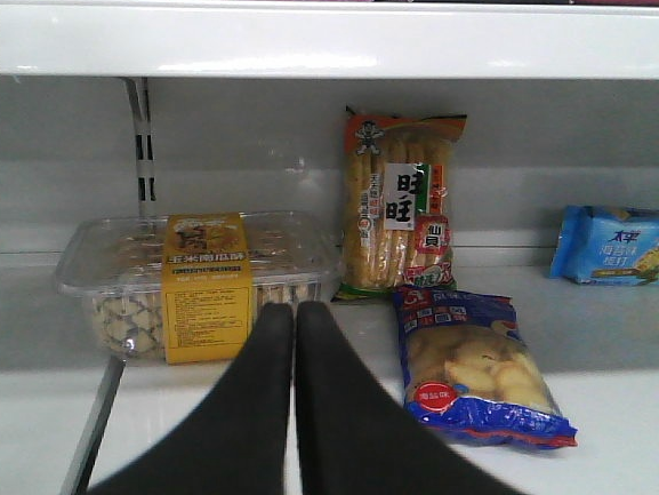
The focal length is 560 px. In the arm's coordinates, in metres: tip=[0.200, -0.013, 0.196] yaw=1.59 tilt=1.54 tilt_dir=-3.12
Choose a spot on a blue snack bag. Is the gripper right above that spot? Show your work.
Blue snack bag: pixel (476, 362)
Where the gripper would land: below the image
Gap right in the image ≈ 0.154 m
Gap up in the image ≈ 0.262 m
Image right, in the arm's axes = (cos(yaw), sin(yaw)) = (cos(1.59), sin(1.59)) = (-0.019, 1.000)
Image up, in the arm's axes = (-sin(yaw), cos(yaw)) = (-1.000, -0.019)
Move = gap right · image right + gap up · image up = 0.154 · (-0.019, 1.000) + 0.262 · (-1.000, -0.019) = (-0.265, 0.149) m
Target = tip + move = (0.200, -0.013) + (-0.265, 0.149) = (-0.065, 0.136) m
Distance to move = √((-0.265)² + 0.149²) = 0.304 m
Lined up (within 0.02 m)? 0.304 ≥ 0.02, so no
